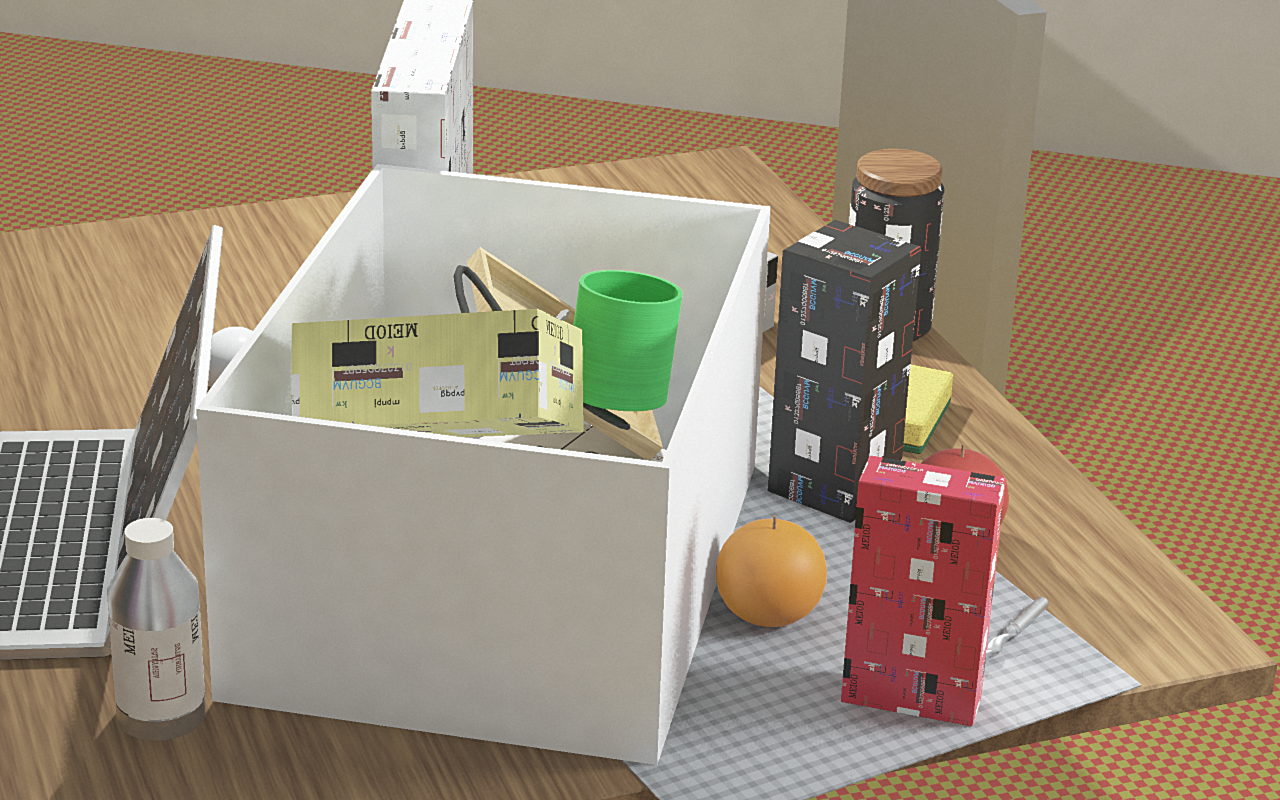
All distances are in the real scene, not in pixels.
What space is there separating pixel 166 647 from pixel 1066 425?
2306mm

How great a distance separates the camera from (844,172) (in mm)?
3818

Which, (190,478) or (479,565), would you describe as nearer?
(479,565)

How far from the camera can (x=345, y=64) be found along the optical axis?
16.111ft

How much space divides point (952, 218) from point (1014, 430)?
4.722 feet

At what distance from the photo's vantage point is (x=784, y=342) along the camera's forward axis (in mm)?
1931

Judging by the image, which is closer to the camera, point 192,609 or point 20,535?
point 192,609

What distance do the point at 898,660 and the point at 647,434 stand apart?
0.892 feet

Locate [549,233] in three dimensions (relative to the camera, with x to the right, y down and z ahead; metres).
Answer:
(-0.068, -0.125, 1.965)

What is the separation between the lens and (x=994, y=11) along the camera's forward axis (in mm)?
3311

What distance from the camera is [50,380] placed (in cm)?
212.1

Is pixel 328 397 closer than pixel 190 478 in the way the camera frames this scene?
Yes

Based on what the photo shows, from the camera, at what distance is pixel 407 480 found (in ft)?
5.32

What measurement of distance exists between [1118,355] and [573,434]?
2.22 m

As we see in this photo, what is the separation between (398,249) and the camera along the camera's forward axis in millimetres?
1997

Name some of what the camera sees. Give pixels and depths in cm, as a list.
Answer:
- bottle [155,637]: 165.5 cm
- box [921,589]: 169.4 cm

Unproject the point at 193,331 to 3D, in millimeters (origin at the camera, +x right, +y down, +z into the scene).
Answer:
(-315, -48, 1847)

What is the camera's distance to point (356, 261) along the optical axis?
1.93 meters
